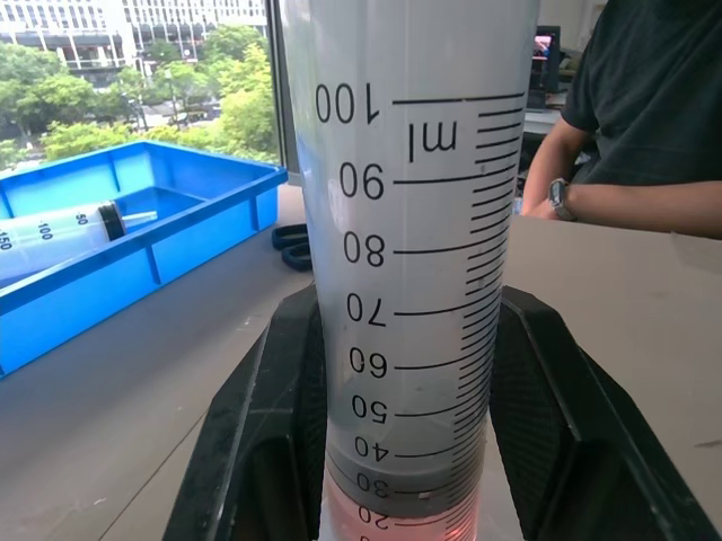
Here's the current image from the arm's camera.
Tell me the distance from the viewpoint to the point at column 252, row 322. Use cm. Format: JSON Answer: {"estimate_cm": 36.3}
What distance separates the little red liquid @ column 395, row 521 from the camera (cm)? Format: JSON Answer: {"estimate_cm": 8.3}
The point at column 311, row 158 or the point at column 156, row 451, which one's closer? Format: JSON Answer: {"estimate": "point at column 311, row 158"}
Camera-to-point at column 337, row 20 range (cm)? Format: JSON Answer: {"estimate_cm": 5.3}
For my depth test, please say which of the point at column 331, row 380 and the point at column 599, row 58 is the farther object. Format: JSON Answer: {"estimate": "point at column 599, row 58"}
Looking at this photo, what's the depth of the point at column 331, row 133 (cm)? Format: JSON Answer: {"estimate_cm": 5.9}
